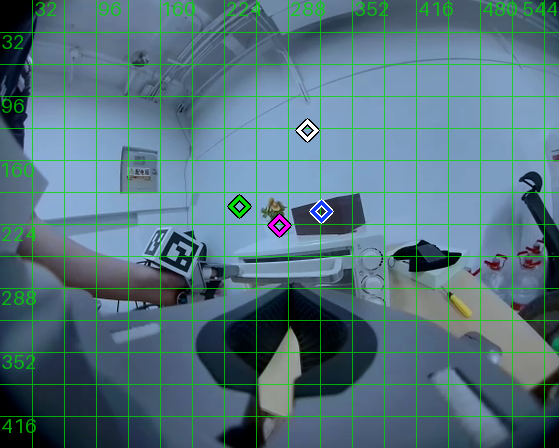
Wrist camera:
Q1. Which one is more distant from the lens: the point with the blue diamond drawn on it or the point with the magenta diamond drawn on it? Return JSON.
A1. {"answer": "point with the magenta diamond drawn on it"}

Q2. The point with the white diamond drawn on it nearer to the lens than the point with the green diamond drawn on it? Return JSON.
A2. {"answer": true}

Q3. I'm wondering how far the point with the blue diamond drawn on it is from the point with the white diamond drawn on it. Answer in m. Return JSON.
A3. {"answer_m": 1.0}

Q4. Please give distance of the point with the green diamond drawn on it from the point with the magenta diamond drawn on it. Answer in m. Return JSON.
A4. {"answer_m": 1.0}

